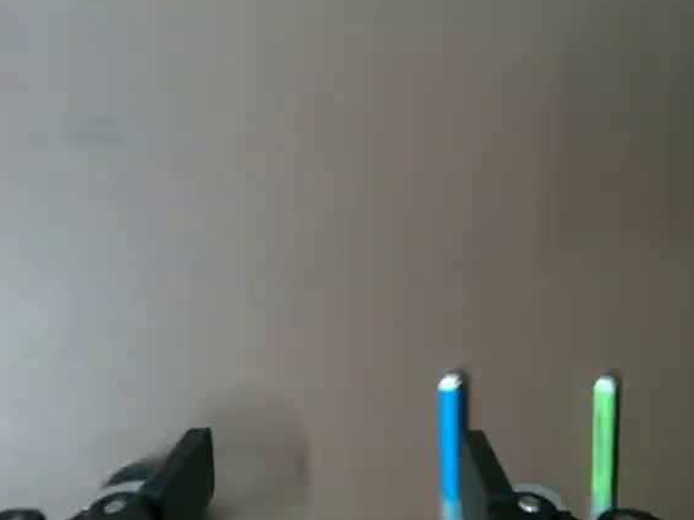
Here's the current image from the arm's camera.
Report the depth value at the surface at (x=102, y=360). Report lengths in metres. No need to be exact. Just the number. 0.35
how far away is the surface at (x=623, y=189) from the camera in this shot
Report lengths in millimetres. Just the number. 344
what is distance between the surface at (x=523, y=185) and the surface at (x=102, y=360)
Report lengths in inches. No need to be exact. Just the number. 13
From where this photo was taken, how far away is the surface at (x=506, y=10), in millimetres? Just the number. 327
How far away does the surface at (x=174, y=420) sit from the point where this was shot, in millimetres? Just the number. 359
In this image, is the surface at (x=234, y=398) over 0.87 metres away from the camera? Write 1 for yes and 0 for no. 0
